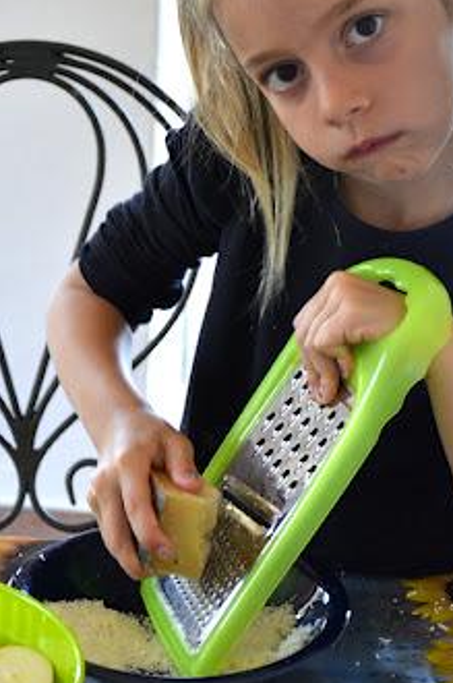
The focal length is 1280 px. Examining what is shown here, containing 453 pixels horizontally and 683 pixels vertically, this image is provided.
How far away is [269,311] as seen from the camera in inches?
43.5

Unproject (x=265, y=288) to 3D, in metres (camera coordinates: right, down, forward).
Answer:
(0.03, -0.05, 1.10)

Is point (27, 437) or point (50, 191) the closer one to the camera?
point (27, 437)

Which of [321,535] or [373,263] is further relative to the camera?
[321,535]

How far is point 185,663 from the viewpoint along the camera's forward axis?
28.1 inches

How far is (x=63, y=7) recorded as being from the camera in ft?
6.12

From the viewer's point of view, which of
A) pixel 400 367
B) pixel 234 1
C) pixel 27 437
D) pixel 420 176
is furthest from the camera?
pixel 27 437

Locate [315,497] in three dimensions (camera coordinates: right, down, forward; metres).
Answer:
(0.05, 0.08, 0.66)

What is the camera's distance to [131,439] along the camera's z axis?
0.86 metres

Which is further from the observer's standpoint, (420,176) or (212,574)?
(420,176)

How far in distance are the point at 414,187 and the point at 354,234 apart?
62 millimetres

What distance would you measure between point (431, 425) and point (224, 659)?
394mm

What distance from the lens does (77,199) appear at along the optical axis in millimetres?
1930

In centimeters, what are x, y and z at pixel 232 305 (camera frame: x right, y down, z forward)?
(1, -3, 113)

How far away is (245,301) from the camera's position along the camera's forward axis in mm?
1124

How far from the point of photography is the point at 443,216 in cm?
101

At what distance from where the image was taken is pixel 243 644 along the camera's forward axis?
0.77 m

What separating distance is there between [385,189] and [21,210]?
1015mm

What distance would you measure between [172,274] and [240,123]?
0.21 m

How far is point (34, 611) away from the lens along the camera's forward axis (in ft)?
2.17

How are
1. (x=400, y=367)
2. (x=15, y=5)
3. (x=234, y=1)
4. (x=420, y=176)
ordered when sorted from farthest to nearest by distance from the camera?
(x=15, y=5) > (x=420, y=176) > (x=234, y=1) > (x=400, y=367)

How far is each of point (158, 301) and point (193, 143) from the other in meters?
0.15

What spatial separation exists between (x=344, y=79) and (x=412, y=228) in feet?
0.76
